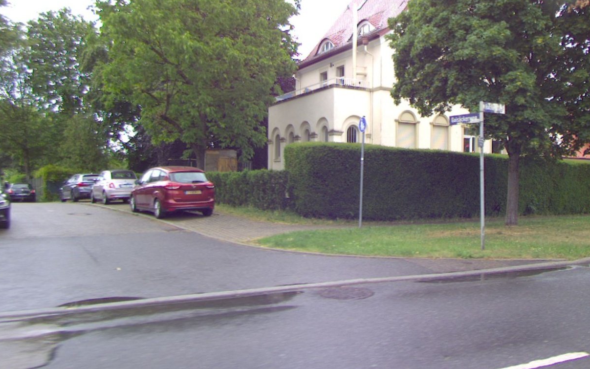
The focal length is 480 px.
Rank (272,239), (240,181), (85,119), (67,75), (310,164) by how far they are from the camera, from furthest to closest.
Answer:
(67,75)
(85,119)
(240,181)
(310,164)
(272,239)

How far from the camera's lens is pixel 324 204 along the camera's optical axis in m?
15.4

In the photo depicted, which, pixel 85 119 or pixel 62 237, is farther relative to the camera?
pixel 85 119

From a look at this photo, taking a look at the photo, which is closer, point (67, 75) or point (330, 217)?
point (330, 217)

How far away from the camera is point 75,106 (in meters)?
45.4

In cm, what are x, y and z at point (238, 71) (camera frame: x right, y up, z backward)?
(-242, 476, -2125)

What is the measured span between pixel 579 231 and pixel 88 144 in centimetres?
3618

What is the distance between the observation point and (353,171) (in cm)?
1547

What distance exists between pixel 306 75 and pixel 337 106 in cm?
807

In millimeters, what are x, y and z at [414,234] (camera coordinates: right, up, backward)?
(2961, -1194, -11659)

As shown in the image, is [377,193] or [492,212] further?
[492,212]

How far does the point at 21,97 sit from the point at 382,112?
3240cm

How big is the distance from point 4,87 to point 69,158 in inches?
320

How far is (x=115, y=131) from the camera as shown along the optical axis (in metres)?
44.2

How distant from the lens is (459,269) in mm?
8083

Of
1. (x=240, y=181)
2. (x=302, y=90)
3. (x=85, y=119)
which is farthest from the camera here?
(x=85, y=119)

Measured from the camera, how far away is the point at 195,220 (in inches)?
598

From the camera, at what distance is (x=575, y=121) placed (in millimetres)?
10899

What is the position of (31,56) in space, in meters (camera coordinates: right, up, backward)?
(-22.05, 10.39, -42.86)

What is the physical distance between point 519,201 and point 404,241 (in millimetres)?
10567

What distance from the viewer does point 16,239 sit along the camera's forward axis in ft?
38.0

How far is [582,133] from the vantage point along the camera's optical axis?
34.8 feet

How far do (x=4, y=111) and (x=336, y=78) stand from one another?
29.8 meters
